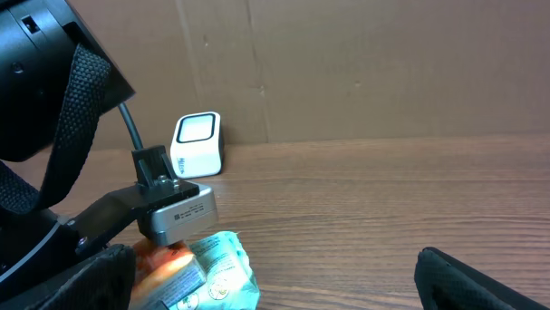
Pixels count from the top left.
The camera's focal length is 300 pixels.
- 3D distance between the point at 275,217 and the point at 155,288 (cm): 26
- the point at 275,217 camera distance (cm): 42
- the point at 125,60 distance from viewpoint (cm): 66
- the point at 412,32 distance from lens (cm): 50
